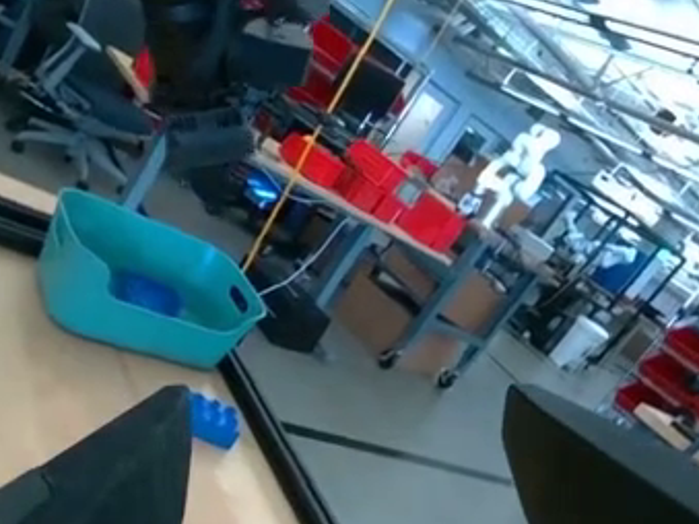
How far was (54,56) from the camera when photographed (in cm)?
319.6

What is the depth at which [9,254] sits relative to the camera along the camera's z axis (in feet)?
1.90

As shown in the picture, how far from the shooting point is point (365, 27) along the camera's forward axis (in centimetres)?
477.0

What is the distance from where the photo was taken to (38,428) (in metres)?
0.41

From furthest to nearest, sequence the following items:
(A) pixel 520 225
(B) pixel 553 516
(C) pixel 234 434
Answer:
1. (A) pixel 520 225
2. (C) pixel 234 434
3. (B) pixel 553 516

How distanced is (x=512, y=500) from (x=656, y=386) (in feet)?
5.47

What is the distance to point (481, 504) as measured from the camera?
3.04 m

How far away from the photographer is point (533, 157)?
353.6 centimetres

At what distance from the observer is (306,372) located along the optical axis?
123.15 inches

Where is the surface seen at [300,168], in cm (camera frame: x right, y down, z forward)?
(-21.0, -38.1, 275.6)

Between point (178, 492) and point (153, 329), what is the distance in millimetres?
488

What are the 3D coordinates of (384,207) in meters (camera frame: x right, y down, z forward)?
(0.151, -0.247, 3.126)

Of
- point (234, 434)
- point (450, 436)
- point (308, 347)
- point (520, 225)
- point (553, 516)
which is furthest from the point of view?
point (520, 225)

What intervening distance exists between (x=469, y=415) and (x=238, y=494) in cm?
374.0

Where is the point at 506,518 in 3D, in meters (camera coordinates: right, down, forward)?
(0.704, 1.168, 3.046)

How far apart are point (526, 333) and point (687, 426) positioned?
7.966ft

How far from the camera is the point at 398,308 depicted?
3925 mm

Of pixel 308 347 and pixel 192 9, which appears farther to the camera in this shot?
pixel 308 347

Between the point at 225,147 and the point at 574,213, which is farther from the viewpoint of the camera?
the point at 574,213

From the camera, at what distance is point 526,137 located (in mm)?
3559

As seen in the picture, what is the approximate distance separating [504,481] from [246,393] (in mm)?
3160

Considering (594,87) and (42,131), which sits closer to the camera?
(42,131)
